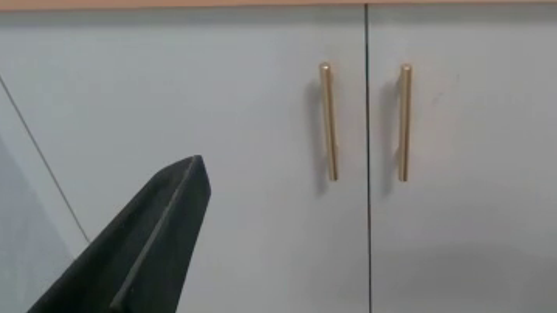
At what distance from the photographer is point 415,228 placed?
64.9cm

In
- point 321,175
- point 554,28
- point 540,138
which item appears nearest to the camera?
point 554,28

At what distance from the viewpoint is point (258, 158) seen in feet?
2.02

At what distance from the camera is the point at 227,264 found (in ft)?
2.42

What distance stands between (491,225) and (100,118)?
0.50m

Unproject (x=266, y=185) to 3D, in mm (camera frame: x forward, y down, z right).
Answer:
(639, 38, -14)

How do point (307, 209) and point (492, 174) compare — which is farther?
point (307, 209)

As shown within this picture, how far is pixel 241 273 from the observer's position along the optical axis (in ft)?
2.45

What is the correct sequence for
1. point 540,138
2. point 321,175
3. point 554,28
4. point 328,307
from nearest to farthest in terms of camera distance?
point 554,28
point 540,138
point 321,175
point 328,307

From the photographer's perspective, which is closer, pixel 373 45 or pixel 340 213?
pixel 373 45

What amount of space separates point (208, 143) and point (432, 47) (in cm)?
27.8

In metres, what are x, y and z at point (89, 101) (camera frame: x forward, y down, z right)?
(0.600, -0.059, -0.207)

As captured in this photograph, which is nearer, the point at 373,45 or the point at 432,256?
the point at 373,45

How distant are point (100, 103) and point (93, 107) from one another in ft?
0.04

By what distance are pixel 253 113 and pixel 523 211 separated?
361mm

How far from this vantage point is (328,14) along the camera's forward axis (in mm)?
496

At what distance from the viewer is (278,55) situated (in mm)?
530

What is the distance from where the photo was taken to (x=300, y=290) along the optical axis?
75.7cm

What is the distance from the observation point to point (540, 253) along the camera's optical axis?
2.115 feet

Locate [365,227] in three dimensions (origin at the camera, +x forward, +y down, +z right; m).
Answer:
(0.660, 0.096, 0.116)

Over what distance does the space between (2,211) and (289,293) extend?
1.283 feet

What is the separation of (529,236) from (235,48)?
44.7 cm

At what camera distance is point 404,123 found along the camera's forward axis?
0.52 m
